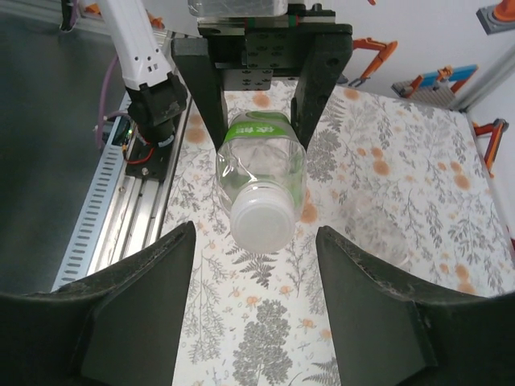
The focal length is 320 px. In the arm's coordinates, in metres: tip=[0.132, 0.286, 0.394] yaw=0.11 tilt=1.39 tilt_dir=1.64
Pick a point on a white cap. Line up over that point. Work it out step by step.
White cap: at (263, 209)
Going straight down, the gripper lands at: (253, 235)
Gap right in the image ~ 0.003 m
Gap up in the image ~ 0.009 m
Image right, in the arm's axes = (cos(yaw), sin(yaw)) = (cos(0.11), sin(0.11)) = (0.994, 0.110)
Image up, in the arm's axes = (-sin(yaw), cos(yaw)) = (-0.110, 0.994)
Move = gap right * image right + gap up * image up = 0.003 * (0.994, 0.110) + 0.009 * (-0.110, 0.994) = (0.002, 0.009) m
New position = tip + move = (0.132, 0.286) + (0.002, 0.009) = (0.134, 0.295) m
Distance to move = sqrt(0.002**2 + 0.009**2) = 0.009 m
Lined up before moving (within 0.02 m)? 0.009 < 0.02, so yes
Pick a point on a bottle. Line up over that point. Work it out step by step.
Bottle: at (261, 156)
Going straight down, the gripper lands at: (253, 235)
Gap right in the image ~ 0.007 m
Gap up in the image ~ 0.056 m
Image right, in the arm's axes = (cos(yaw), sin(yaw)) = (cos(0.11), sin(0.11)) = (0.994, 0.110)
Image up, in the arm's axes = (-sin(yaw), cos(yaw)) = (-0.110, 0.994)
Move = gap right * image right + gap up * image up = 0.007 * (0.994, 0.110) + 0.056 * (-0.110, 0.994) = (0.001, 0.056) m
New position = tip + move = (0.132, 0.286) + (0.001, 0.056) = (0.133, 0.342) m
Distance to move = sqrt(0.001**2 + 0.056**2) = 0.056 m
Lined up before moving (within 0.02 m)? 0.056 >= 0.02, so no
